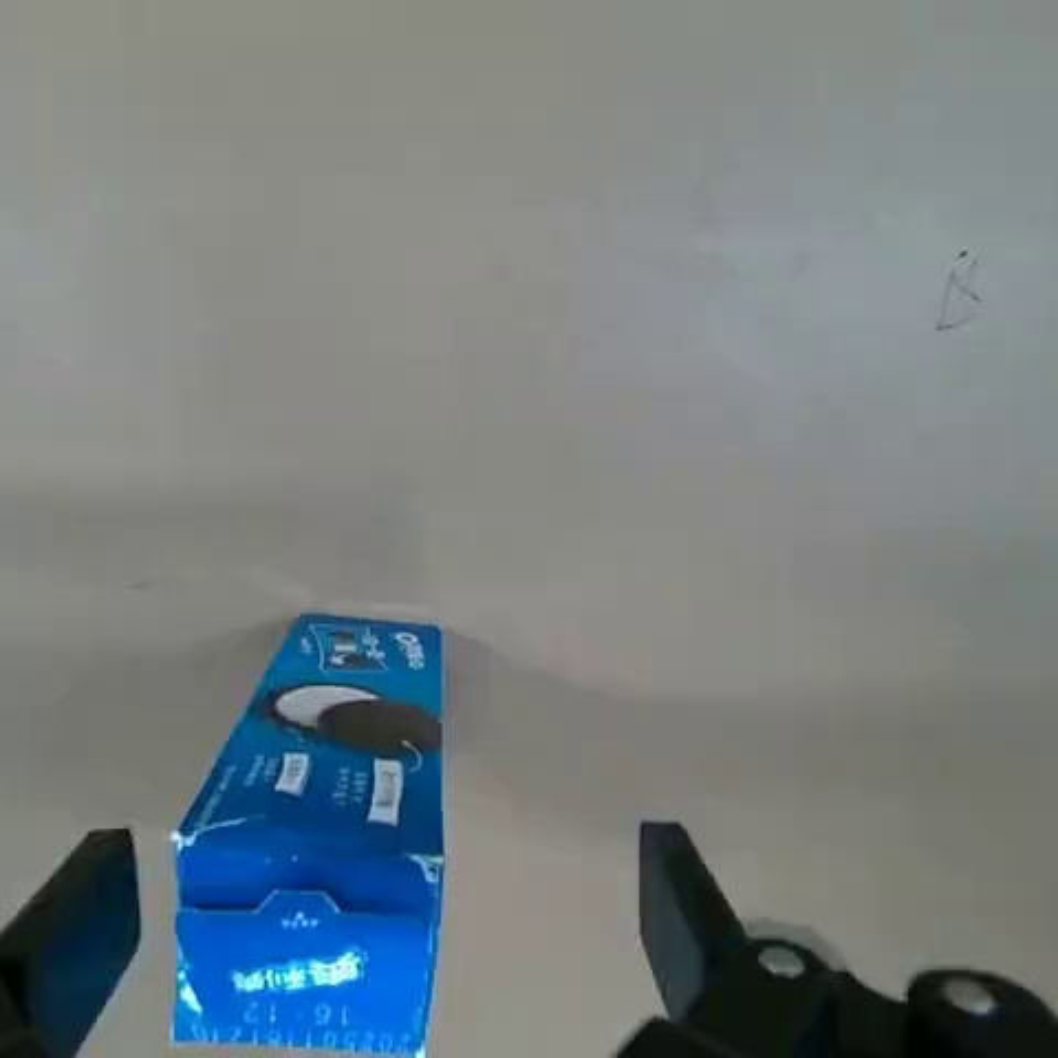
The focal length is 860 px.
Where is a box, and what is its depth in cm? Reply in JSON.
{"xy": [311, 849], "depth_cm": 18.8}
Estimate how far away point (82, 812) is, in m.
0.37
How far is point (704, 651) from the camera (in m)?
0.36
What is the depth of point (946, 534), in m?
0.35
